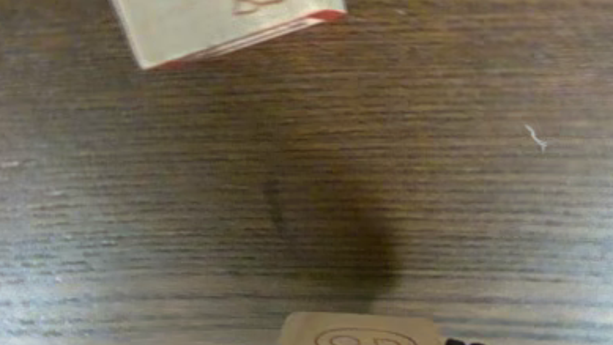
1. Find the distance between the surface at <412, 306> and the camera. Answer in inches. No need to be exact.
5 inches or so.
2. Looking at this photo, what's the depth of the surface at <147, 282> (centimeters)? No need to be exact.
Around 12 centimeters.
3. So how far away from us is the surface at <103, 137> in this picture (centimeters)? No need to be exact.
I'd say 11 centimeters.
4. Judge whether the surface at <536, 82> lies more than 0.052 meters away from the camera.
Yes.
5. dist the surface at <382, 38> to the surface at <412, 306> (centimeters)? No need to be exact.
~6 centimeters
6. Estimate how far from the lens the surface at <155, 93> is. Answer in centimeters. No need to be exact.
That's 11 centimeters.
